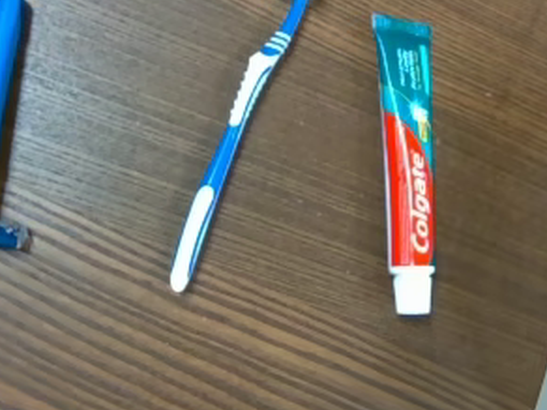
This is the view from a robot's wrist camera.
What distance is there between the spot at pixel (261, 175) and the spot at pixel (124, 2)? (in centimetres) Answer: Best guess: 10.2 centimetres.
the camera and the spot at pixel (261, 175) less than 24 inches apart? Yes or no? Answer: Yes
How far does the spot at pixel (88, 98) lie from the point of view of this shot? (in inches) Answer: Close to 11.3 inches.
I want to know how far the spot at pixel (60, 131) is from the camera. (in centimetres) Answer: The spot at pixel (60, 131) sits about 28.4 centimetres away.
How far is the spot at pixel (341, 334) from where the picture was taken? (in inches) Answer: 11.4 inches, roughly.
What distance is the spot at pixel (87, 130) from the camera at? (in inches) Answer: I'd estimate 11.2 inches.
